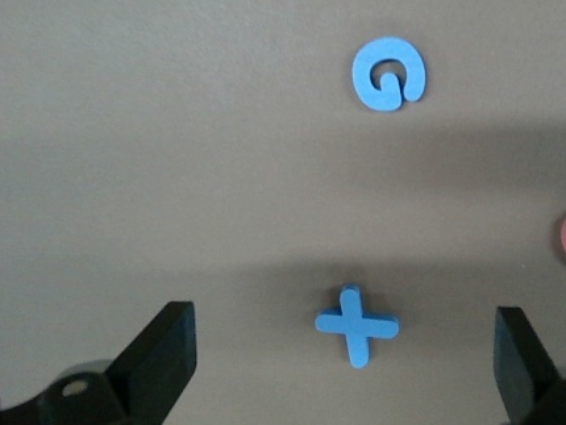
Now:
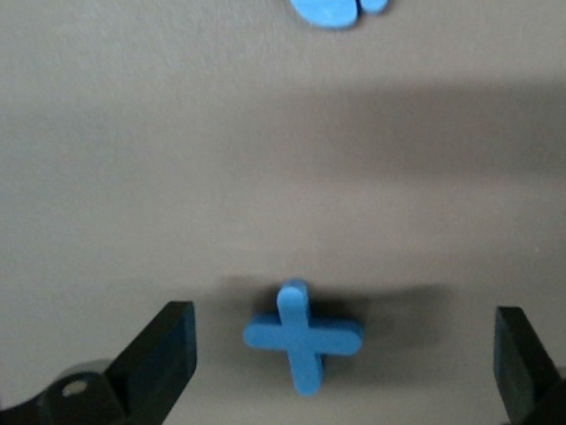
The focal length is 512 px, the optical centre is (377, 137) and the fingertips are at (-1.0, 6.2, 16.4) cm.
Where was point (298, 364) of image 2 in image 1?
[353, 344]
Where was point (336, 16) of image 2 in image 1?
[387, 103]
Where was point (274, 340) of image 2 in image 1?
[336, 326]
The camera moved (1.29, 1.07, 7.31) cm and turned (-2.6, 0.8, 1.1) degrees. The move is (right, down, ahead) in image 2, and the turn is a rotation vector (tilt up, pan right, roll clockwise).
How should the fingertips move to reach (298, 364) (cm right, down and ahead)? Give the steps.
Match in image 1: (353, 344)
Lens distortion: small
Without the rotation = (353, 344) rotated by (2.6, -0.8, -1.1) degrees = (350, 318)
Disparity in x = 350 - 298 = 52 px
Pixels from centre = 350 - 377 = -27 px
Depth = (focal length * move right - pixels from centre * move ahead) / disparity = (512 * 1.29 - (-27) * 7.31) / 52 = (660.48 - (-197.37)) / 52 = 857.85 / 52 = 16.5 cm
Right of the camera = (x - centre x) * depth / focal length = (298 - 377) * 16.5 / 512 = -2.5 cm
Down from the camera = (y - centre y) * depth / focal length = (364 - 137) * 16.5 / 512 = 7.3 cm
From the fingertips = (right, down, depth) - fingertips = (-2.5, 7.3, 16.5) - (-1.0, 6.2, 16.4) = (-1.5, 1.1, 0.1) cm
Would closing now pinch that exact spot? maybe
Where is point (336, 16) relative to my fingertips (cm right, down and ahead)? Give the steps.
Match in image 1: (387, 103)
Lens distortion: small
Without the rotation = (387, 103) rotated by (2.6, -0.8, -1.1) degrees = (379, 79)
Disparity in y = 79 - 16 = 63 px
Pixels from centre = 79 - 137 = -58 px
Depth = (focal length * move down - pixels from centre * move ahead) / disparity = (512 * 1.07 - (-58) * 7.31) / 63 = (547.84 - (-423.98)) / 63 = 971.82 / 63 = 15.4 cm
Right of the camera = (x - centre x) * depth / focal length = (336 - 377) * 15.4 / 512 = -1.2 cm
Down from the camera = (y - centre y) * depth / focal length = (16 - 137) * 15.4 / 512 = -3.6 cm
From the fingertips = (right, down, depth) - fingertips = (-1.2, -3.6, 15.4) - (-1.0, 6.2, 16.4) = (-0.2, -9.8, -1.0) cm
Would closing now pinch that exact spot? no
